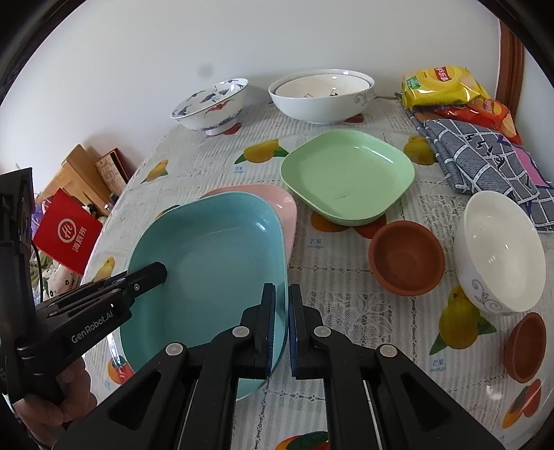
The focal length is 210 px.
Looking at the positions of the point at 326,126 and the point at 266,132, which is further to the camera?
the point at 266,132

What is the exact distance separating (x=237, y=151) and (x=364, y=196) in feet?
0.73

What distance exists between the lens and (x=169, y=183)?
344 mm

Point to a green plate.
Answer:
[346, 173]

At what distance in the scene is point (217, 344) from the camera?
69 millimetres

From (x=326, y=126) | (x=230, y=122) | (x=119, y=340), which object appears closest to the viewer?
(x=119, y=340)

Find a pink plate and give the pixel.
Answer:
(277, 201)

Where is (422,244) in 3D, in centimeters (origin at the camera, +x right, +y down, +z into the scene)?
(12.9, 0.8, 16.4)

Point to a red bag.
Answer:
(66, 235)

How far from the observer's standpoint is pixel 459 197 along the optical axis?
0.20m

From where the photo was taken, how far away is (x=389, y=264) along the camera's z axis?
0.18 m

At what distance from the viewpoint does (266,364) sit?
65mm

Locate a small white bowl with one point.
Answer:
(499, 249)

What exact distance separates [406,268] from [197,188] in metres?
0.30

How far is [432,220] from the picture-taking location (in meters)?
0.20

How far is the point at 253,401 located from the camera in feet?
0.47

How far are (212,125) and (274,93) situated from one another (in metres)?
0.13

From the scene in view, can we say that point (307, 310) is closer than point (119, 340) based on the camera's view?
Yes

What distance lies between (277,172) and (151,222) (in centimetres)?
21.7

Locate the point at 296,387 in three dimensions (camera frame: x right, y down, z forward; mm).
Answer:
(12, 127, 146)

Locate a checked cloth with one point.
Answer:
[485,159]

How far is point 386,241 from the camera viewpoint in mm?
176

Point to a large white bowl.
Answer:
(322, 93)
